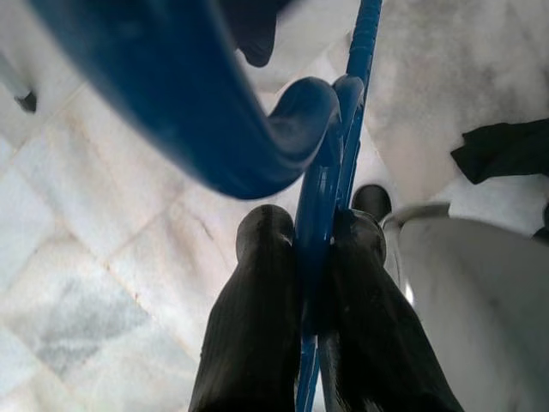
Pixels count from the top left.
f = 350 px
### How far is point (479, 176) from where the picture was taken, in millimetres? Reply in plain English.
The depth of point (479, 176) is 557 mm.

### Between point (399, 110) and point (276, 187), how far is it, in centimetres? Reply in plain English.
The actual distance between point (276, 187) and point (399, 110) is close to 55 cm.

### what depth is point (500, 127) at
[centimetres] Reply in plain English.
Point (500, 127) sits 55 cm from the camera.

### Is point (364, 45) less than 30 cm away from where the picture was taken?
yes

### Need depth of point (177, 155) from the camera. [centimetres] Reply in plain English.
The range from the camera to point (177, 155) is 7 cm.

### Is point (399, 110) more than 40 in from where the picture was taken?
no

